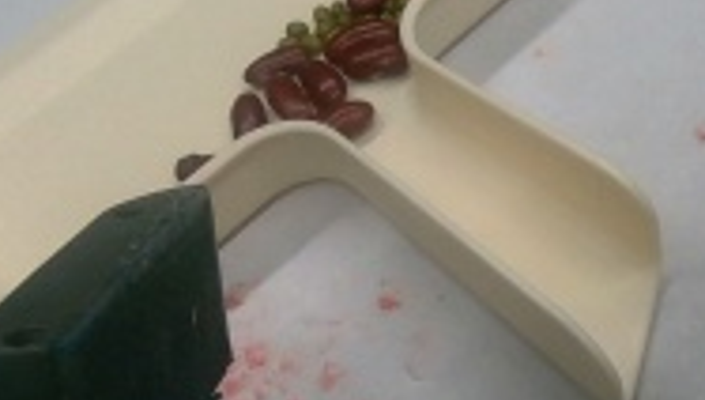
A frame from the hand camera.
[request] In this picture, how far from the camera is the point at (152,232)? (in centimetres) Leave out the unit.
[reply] 9.2
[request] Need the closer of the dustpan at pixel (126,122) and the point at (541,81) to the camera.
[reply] point at (541,81)
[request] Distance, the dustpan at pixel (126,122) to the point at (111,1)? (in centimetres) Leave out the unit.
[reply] 4.5
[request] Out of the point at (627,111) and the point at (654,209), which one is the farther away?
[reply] point at (627,111)
